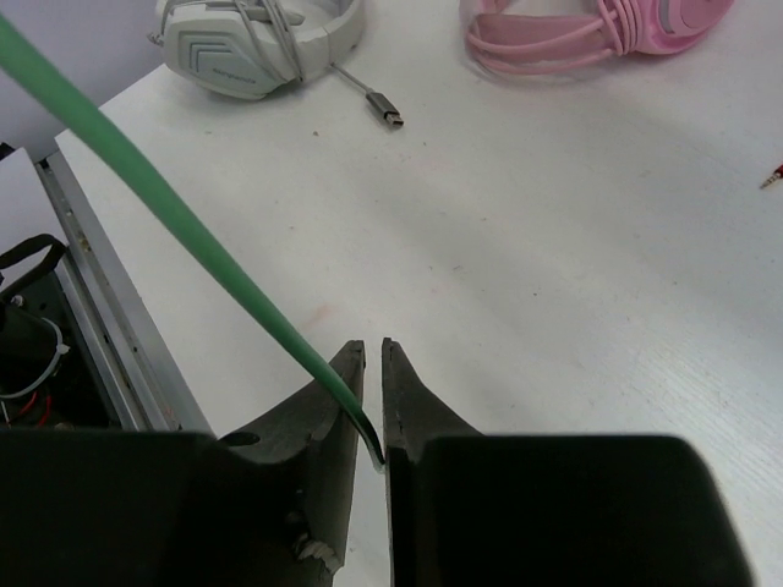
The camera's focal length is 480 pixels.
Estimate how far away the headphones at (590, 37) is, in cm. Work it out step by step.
True size ≈ 18.3 cm
Edges: (466, 37), (702, 37)
Size in the image = 702 − 466 = 236 px
Distance from the camera = focal length × true size / size in the image = 480 × 18.3 / 236 = 37.2 cm
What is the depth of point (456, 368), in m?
0.309
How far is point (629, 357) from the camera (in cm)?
28.7
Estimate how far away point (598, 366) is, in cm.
28.9
